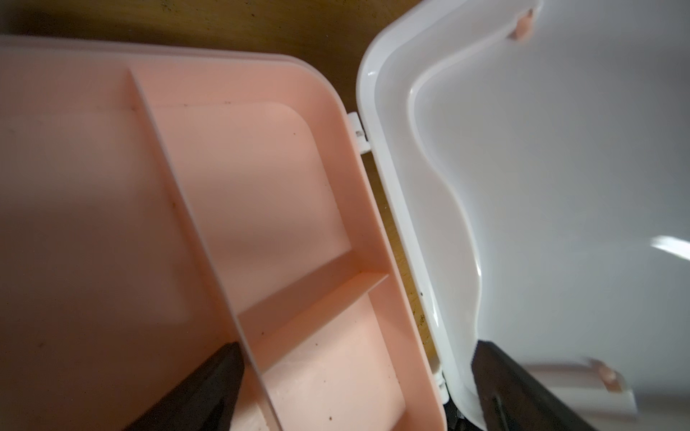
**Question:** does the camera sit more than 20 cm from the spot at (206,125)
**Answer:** no

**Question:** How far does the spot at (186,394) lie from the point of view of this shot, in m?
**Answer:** 0.07 m

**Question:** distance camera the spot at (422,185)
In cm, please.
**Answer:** 15 cm

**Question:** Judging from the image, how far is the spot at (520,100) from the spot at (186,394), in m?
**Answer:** 0.17 m

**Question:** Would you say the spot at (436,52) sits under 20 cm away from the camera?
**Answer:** yes

